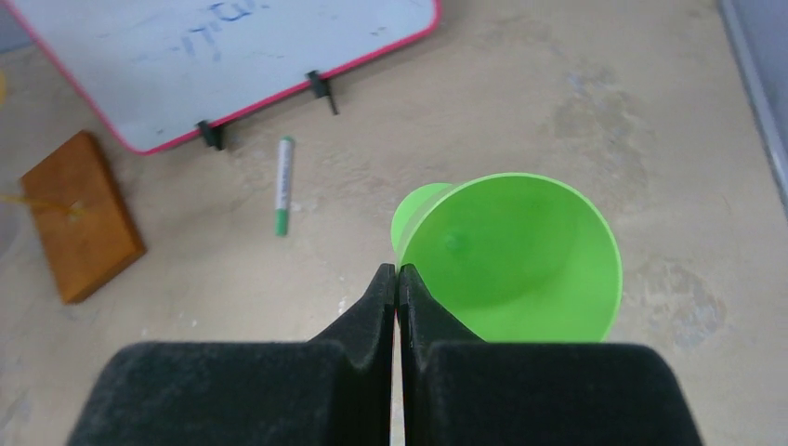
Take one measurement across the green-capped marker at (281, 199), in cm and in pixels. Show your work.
Real size ≈ 12.1 cm
Edges: (279, 235), (287, 137)
Apparent size = sqrt((287 - 279)^2 + (235 - 137)^2) = 98 px
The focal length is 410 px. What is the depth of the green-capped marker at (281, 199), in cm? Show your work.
Depth = focal length * real size / apparent size = 410 * 12.1 / 98 = 50.6 cm
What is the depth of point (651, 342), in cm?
36.8
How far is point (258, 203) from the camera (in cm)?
49.1
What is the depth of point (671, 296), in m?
0.373
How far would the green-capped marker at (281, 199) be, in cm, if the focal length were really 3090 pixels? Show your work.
Depth = focal length * real size / apparent size = 3090 * 12.1 / 98 = 381.5 cm
